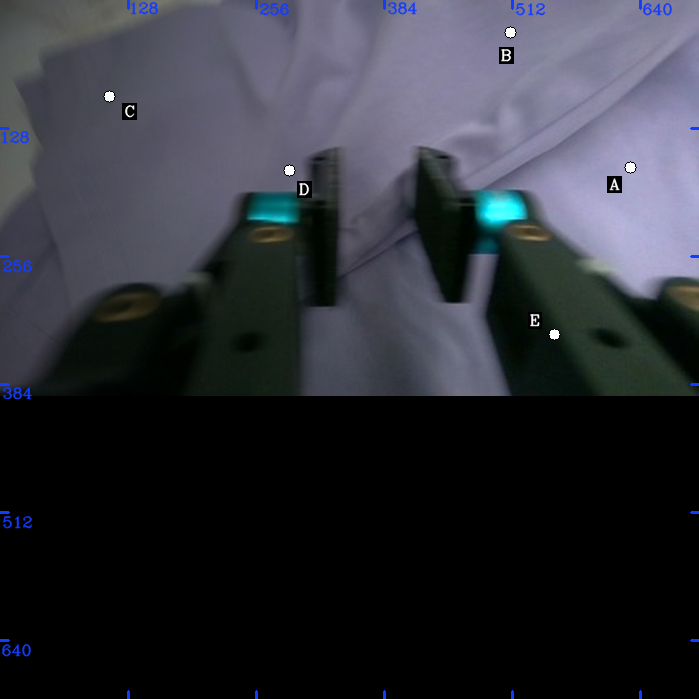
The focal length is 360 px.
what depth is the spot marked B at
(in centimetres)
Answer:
15.8
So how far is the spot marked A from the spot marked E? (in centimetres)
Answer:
11.0
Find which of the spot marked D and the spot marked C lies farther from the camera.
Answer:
spot marked C
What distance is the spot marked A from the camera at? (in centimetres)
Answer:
13.0
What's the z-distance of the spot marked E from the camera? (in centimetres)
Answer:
5.4
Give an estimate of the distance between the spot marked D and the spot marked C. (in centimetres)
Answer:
11.6
